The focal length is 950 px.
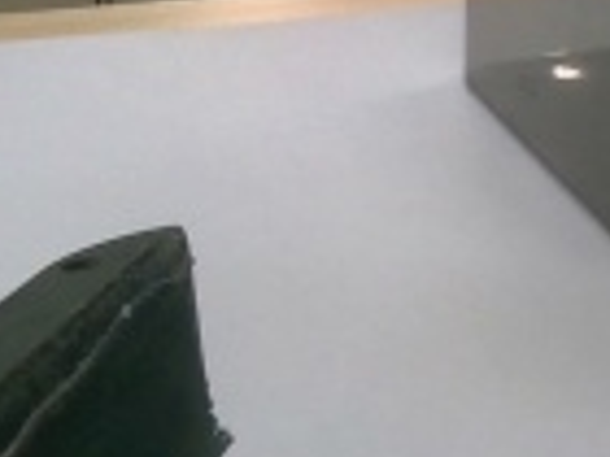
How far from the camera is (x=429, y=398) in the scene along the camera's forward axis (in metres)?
0.215

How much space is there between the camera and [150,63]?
14.97 inches

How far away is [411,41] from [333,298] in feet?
0.572

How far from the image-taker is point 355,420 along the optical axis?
0.212 m

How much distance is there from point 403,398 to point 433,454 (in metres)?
0.019

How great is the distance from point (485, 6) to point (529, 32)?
3.3 cm

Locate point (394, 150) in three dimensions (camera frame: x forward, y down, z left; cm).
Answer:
(31.4, -2.6, -3.0)

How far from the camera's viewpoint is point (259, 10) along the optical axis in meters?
0.487

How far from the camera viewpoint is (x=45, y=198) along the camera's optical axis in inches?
11.82

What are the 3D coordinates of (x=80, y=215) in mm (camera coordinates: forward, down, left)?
(290, -4, 60)

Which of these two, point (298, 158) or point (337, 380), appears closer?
point (337, 380)

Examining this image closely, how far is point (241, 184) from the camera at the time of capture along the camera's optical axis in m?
0.301

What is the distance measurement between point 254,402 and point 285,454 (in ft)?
0.059

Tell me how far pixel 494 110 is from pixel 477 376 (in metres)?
0.136

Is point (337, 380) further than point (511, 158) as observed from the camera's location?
No

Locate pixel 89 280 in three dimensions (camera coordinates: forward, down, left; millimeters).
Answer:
(87, 4, 17)

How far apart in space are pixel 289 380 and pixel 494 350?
49mm

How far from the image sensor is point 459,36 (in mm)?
392

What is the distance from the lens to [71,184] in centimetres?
30.6

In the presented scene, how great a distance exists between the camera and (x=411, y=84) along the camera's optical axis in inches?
14.04
